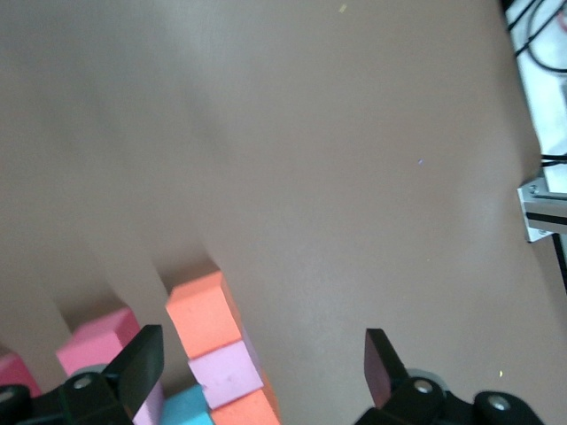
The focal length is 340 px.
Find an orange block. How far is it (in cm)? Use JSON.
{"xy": [201, 307], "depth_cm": 35.0}
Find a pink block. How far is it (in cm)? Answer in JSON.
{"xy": [101, 338], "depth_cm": 34.0}
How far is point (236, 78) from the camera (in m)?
0.385
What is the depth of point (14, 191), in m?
0.364
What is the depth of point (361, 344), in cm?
45.1
